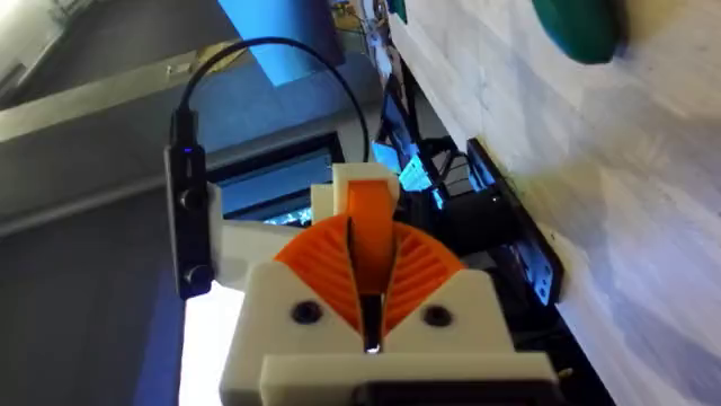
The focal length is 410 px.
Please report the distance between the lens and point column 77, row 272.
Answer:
Point column 77, row 272 sits about 362.3 cm away.
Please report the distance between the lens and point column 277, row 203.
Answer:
Point column 277, row 203 sits about 379.9 cm away.
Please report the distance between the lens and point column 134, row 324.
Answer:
Point column 134, row 324 sits about 325.2 cm away.
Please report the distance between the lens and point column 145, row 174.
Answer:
Point column 145, row 174 sits about 395.9 cm away.
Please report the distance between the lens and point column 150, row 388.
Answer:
Point column 150, row 388 sits about 295.2 cm away.
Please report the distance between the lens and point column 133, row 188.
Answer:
Point column 133, row 188 sits about 400.7 cm away.
